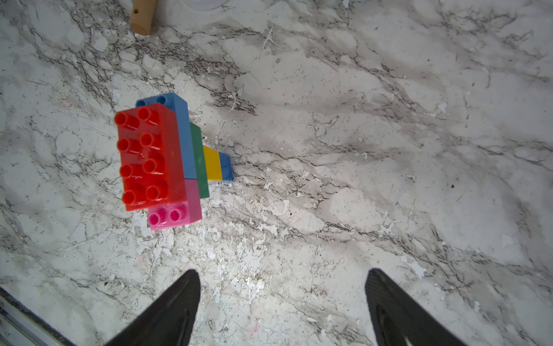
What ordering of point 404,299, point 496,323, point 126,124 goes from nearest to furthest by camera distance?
1. point 404,299
2. point 126,124
3. point 496,323

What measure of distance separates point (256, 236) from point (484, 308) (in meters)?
0.282

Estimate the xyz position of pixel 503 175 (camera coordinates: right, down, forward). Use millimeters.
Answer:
(275, 5, 234)

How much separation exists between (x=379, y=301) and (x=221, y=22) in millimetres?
336

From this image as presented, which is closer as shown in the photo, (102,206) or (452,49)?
(452,49)

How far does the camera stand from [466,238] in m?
0.234

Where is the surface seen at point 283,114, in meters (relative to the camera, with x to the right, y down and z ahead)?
(0.007, -0.071, 0.258)

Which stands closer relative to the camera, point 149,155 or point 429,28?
point 149,155

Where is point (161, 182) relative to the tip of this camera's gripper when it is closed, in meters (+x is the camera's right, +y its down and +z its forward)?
(-0.077, -0.044, 0.031)

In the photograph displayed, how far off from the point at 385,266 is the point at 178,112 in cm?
27.3

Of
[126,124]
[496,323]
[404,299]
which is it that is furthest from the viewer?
[496,323]

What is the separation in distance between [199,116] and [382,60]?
0.836 ft

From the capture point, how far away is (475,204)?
23.5 centimetres

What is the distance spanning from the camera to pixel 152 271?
0.854 ft

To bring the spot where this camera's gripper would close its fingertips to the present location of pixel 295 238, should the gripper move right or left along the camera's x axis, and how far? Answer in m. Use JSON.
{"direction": "right", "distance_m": 0.022}

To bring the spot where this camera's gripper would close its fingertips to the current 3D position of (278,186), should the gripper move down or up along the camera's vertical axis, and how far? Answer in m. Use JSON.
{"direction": "up", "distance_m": 0.033}

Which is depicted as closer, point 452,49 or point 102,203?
point 452,49

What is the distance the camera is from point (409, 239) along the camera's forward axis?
23.8 centimetres

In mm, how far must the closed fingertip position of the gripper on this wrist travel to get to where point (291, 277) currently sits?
168

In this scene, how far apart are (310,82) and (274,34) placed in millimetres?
82

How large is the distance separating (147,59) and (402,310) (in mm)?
369

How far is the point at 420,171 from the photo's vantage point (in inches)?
9.51

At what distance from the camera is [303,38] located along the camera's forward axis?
0.263 metres

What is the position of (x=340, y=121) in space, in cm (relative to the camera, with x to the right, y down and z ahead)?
(8.2, -6.1, 25.2)

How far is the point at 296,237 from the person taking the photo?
24.8 centimetres

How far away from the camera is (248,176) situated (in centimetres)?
25.7

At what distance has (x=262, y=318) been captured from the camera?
0.806 feet
